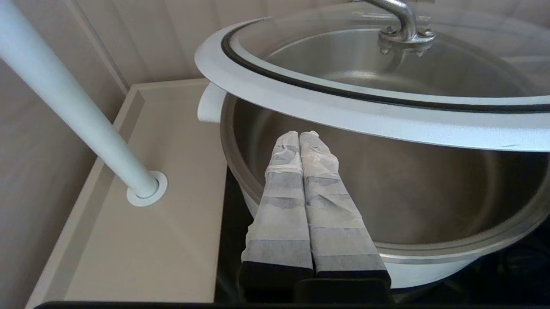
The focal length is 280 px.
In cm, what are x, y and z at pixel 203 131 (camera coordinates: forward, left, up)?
(44.4, 11.4, 4.2)

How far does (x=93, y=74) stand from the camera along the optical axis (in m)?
0.451

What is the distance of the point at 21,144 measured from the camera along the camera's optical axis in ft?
1.055

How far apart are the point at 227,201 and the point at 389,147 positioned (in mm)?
221

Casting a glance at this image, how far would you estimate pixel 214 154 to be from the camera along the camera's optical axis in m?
0.416

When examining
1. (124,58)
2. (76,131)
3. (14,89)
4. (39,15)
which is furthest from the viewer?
(124,58)

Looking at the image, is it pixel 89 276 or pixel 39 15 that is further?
pixel 39 15

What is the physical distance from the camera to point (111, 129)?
301mm

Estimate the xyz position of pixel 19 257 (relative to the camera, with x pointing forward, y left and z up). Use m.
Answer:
(0.313, 0.288, -0.111)

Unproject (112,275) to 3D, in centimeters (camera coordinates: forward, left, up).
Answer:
(32.1, 18.9, -13.5)

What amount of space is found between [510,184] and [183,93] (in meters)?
0.468

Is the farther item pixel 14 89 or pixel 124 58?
pixel 124 58

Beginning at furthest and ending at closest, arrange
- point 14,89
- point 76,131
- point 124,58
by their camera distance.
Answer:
point 124,58 > point 14,89 > point 76,131

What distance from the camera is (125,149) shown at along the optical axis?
0.322 metres

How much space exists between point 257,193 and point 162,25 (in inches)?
13.81

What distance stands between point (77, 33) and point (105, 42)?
41 mm

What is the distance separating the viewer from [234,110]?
31.2 centimetres

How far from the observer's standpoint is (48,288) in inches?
11.53

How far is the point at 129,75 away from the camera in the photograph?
0.506 metres

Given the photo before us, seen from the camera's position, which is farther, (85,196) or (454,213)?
(85,196)

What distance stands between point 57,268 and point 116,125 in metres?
0.216

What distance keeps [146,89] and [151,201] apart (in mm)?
221

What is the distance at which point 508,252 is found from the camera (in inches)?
12.65
